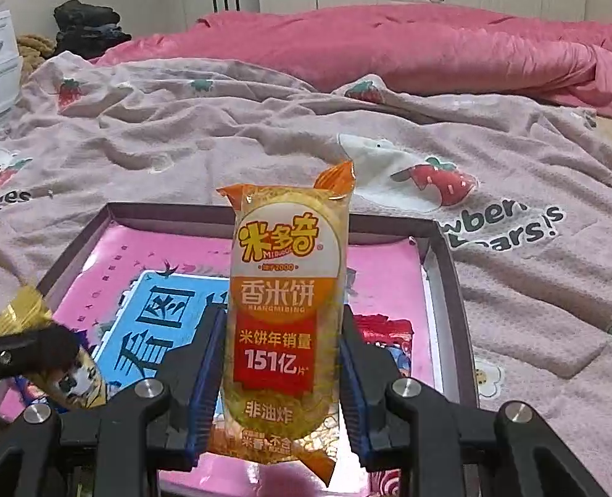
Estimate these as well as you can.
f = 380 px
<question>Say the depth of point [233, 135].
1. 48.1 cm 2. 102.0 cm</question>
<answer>1</answer>
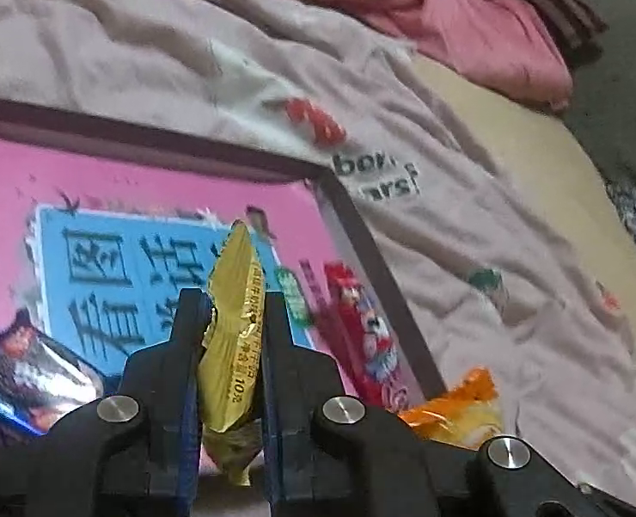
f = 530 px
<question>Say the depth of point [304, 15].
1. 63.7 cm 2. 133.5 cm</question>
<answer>1</answer>
